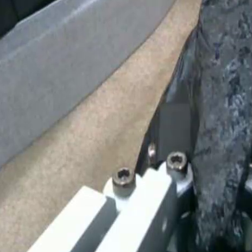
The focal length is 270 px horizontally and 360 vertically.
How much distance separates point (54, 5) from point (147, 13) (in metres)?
0.25

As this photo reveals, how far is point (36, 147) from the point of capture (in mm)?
581

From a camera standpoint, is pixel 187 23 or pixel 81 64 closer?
pixel 81 64

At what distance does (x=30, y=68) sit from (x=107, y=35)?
6.93 inches

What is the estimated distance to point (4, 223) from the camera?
51.0cm

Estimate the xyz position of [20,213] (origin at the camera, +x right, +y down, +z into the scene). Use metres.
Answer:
(-0.182, 0.115, 0.516)

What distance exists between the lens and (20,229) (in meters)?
0.50

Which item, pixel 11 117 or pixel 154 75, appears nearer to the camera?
pixel 11 117

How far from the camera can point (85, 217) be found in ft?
0.27

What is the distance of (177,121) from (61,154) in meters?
0.48

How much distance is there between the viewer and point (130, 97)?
62.8 cm

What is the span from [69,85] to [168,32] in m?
0.31

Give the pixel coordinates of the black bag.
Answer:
(228, 81)

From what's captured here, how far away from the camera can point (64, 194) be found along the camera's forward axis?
1.730 ft

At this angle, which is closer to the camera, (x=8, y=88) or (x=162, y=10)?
(x=8, y=88)

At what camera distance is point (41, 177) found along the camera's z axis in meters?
0.55

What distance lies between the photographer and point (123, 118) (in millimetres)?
602

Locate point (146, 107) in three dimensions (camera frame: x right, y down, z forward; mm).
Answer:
(49, -33, 612)
